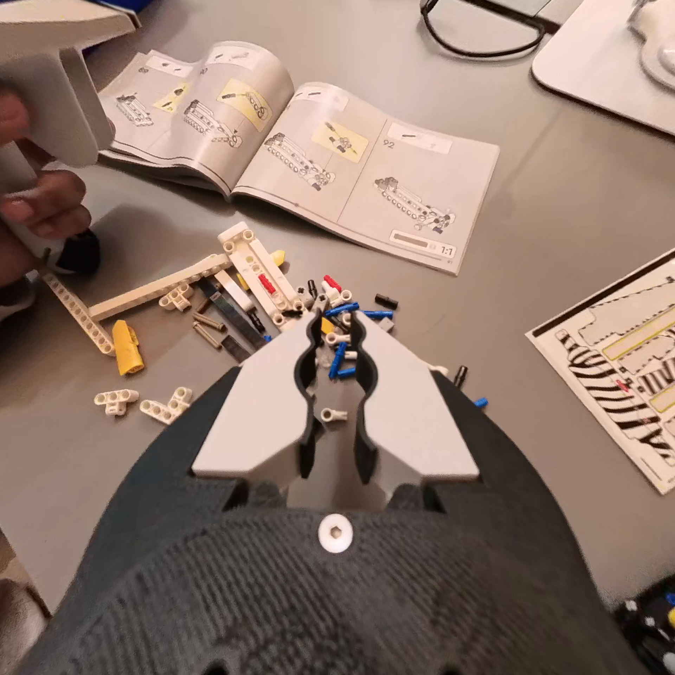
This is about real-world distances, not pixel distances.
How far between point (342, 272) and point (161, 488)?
0.566 feet

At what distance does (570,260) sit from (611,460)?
0.426ft

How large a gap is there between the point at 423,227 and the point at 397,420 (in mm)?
179

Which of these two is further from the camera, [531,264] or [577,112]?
[577,112]

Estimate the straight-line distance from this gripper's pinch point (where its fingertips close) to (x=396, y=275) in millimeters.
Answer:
73

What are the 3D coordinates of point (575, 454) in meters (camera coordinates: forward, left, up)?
(0.162, -0.136, -0.067)

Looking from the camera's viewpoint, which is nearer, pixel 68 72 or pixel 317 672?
pixel 317 672

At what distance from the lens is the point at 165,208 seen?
23.5 centimetres

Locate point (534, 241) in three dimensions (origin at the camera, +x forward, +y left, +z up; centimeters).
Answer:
(20.5, -14.3, 6.9)

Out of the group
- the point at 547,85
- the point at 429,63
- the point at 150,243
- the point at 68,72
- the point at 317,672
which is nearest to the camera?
the point at 317,672

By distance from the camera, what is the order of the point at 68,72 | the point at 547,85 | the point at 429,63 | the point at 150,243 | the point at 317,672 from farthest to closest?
1. the point at 429,63
2. the point at 547,85
3. the point at 150,243
4. the point at 68,72
5. the point at 317,672

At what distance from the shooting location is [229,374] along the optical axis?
3.60 inches

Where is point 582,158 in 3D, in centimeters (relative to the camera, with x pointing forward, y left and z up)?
(22.5, -19.4, 14.3)

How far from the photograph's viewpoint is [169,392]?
188 millimetres

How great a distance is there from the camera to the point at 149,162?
0.23 metres

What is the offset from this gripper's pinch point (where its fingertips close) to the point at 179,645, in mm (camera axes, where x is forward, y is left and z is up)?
(-114, 21, -56)

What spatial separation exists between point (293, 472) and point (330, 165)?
0.744 ft

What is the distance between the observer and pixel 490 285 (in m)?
0.20

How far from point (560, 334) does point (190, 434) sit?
0.704ft

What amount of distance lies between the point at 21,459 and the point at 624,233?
433 millimetres

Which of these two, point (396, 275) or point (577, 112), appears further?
point (577, 112)

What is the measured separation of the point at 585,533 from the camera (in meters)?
0.15

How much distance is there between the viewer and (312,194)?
8.45 inches

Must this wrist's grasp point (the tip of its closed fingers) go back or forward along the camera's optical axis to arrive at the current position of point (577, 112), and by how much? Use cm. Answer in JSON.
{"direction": "forward", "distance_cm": 8.7}

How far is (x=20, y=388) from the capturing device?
0.19 meters

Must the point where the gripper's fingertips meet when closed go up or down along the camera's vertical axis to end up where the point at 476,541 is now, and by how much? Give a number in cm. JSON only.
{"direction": "down", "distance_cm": 5.0}

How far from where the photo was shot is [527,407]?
0.17 meters
